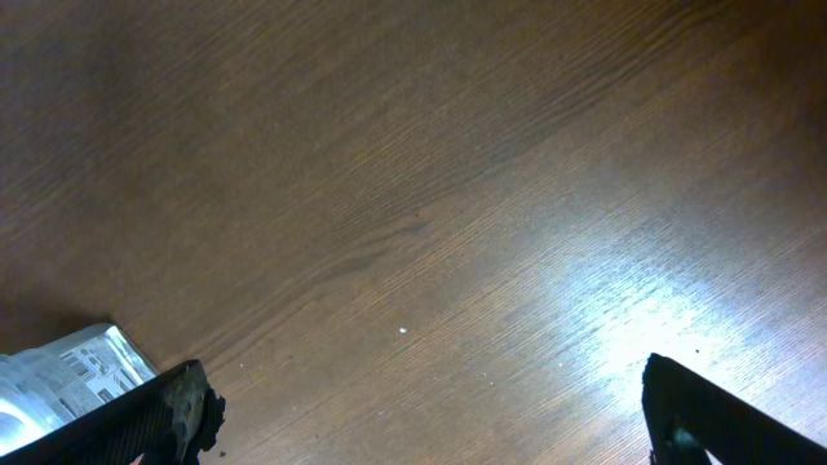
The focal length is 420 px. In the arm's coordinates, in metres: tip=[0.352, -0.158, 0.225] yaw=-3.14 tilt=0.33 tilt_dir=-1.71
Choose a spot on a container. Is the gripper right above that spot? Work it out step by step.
Container: pixel (67, 376)
Where the gripper would land: (396, 245)
Gap right in the picture ≈ -0.204 m
Gap up in the picture ≈ -0.074 m
Picture right, in the arm's axes = (cos(yaw), sin(yaw)) = (cos(-3.14), sin(-3.14)) = (-1.000, -0.002)
Picture up, in the arm's axes = (-sin(yaw), cos(yaw)) = (0.002, -1.000)
Move = gap right × picture right + gap up × picture up = -0.204 × (-1.000, -0.002) + (-0.074) × (0.002, -1.000) = (0.204, 0.074) m
Goal = tip + move = (0.352, -0.158) + (0.204, 0.074) = (0.556, -0.084) m
Length of the move = √(0.204² + 0.074²) = 0.217 m
Lined up (within 0.02 m)? 0.217 ≥ 0.02, so no
